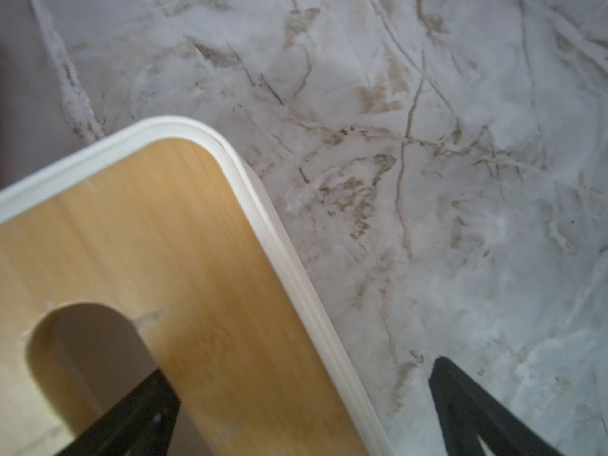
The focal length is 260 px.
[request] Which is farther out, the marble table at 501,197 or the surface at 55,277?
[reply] the marble table at 501,197
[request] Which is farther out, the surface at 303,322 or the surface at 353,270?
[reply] the surface at 353,270
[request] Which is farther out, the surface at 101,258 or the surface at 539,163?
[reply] the surface at 539,163
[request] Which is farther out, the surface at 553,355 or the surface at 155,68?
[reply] the surface at 553,355
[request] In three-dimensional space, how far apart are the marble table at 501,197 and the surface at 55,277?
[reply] approx. 19 cm
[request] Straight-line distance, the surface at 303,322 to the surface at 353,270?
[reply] approx. 7 cm
